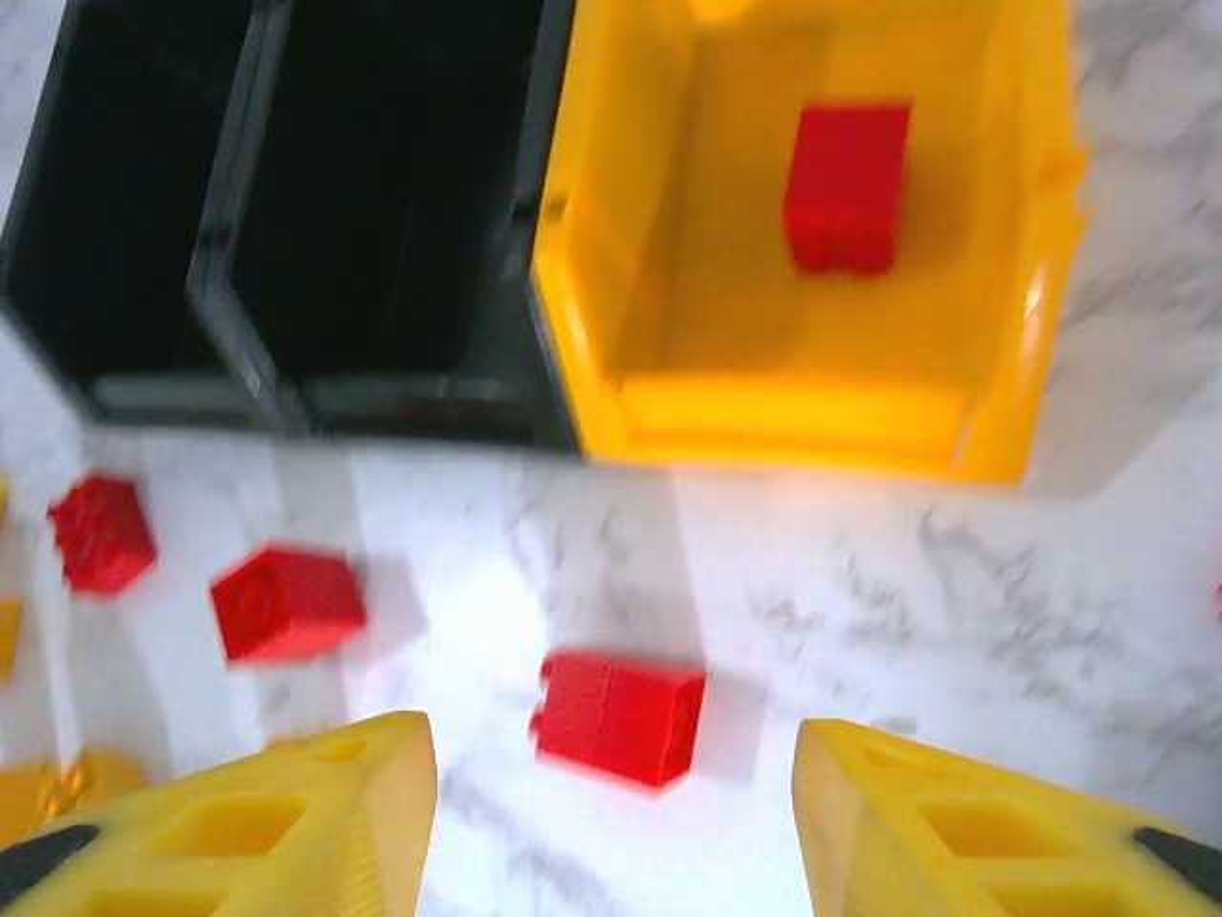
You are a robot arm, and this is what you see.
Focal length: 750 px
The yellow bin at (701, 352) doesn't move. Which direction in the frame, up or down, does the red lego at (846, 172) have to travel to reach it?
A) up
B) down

B)

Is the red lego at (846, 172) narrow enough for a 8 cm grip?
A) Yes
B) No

A)

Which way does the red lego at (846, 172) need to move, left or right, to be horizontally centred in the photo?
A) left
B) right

A)

